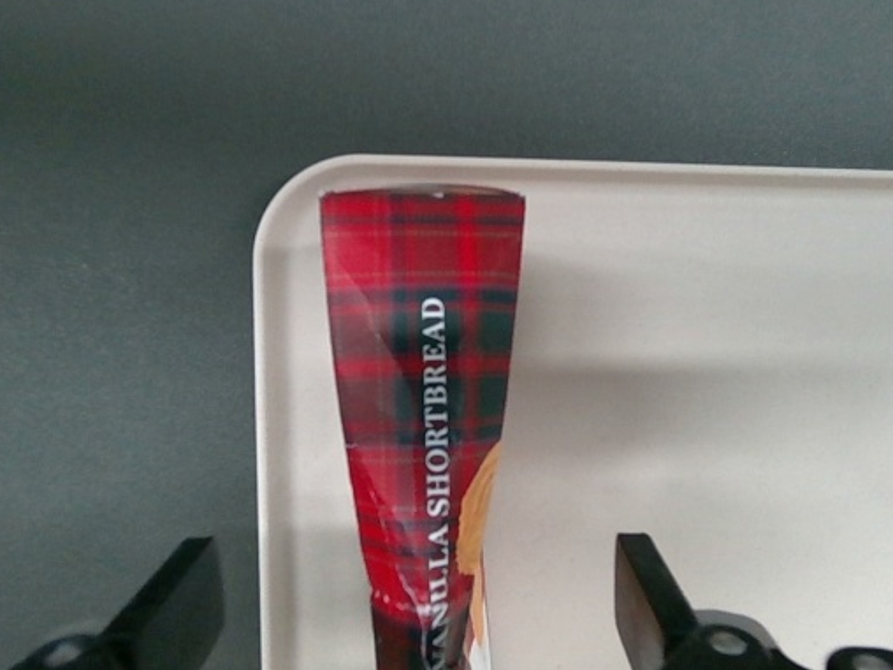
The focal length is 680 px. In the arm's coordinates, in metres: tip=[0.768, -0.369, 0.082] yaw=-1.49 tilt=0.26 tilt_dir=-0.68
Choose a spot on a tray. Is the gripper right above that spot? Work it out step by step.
Tray: pixel (765, 377)
Going straight down, the gripper lands at: (413, 542)
Offset right in the picture ≈ 0.139 m
Offset up in the picture ≈ 0.033 m
Picture right, in the arm's axes = (cos(yaw), sin(yaw)) = (cos(-1.49), sin(-1.49)) = (0.081, -0.997)
Picture up, in the arm's axes = (-sin(yaw), cos(yaw)) = (0.997, 0.081)
Move = offset right * picture right + offset up * picture up = 0.139 * (0.081, -0.997) + 0.033 * (0.997, 0.081) = (0.044, -0.136) m
Goal = tip + move = (0.768, -0.369) + (0.044, -0.136) = (0.812, -0.505) m
Length of the move = sqrt(0.044^2 + (-0.136)^2) = 0.143 m
Lined up (within 0.02 m)? 0.143 >= 0.02, so no
